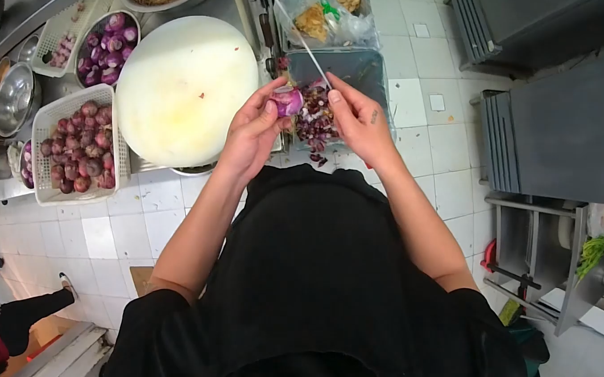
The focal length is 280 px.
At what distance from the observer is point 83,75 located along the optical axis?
1.804ft

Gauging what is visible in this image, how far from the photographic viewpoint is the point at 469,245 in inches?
60.15

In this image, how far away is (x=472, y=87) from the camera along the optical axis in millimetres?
1418

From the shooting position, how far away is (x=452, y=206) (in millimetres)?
1497

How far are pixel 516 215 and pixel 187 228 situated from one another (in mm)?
1919

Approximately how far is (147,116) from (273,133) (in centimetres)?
32.6

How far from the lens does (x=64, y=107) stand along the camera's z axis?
0.54m

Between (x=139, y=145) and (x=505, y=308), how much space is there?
2.46 m

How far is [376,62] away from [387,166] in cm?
65.8

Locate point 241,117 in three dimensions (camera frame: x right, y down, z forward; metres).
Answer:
(-0.090, -0.105, 0.395)

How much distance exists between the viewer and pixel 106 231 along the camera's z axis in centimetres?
142.0

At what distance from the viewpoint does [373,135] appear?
1.220 feet

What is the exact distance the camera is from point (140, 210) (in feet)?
4.74

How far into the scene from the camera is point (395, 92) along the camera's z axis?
55.96 inches

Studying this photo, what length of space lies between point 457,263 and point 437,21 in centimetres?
167.5

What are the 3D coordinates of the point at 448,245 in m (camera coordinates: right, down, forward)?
(0.235, 0.094, 0.391)

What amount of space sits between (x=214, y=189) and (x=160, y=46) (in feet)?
1.35

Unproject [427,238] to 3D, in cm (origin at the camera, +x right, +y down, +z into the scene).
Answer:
(18.9, 7.7, 38.3)
